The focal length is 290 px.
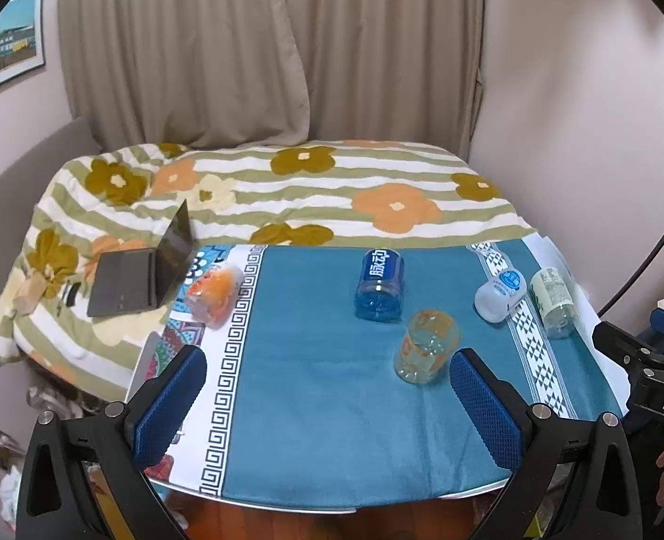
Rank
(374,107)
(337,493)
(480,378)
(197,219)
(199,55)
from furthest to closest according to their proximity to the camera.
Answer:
(374,107) > (199,55) > (197,219) > (337,493) > (480,378)

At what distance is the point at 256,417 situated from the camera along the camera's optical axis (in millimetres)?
296

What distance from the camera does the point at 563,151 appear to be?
720mm

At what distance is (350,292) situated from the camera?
0.432 metres

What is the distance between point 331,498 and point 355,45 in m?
1.550

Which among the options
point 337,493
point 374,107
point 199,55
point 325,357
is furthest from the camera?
point 374,107

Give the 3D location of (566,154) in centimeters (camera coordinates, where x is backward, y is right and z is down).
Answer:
(-71.1, 83.1, -40.5)

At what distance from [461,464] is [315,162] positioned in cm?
107.4

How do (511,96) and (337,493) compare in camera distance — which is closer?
(337,493)

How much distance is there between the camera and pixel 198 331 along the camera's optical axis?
375 millimetres

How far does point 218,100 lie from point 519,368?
4.871ft

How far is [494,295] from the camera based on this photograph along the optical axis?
358mm

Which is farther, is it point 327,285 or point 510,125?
point 510,125

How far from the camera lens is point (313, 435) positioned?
284 millimetres

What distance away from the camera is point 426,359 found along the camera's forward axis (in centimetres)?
28.7

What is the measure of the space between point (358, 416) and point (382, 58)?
4.674 ft

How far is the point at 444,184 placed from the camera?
103.0 centimetres

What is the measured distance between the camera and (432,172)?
3.580 feet

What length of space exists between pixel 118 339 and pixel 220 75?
1.175 meters

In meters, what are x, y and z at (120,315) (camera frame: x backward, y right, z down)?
(-0.584, -0.533, 0.117)

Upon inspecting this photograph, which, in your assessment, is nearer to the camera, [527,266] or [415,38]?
[527,266]

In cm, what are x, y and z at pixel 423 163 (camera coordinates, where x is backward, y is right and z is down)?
(-113.9, 39.1, -45.4)

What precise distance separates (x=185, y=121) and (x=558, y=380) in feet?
5.617
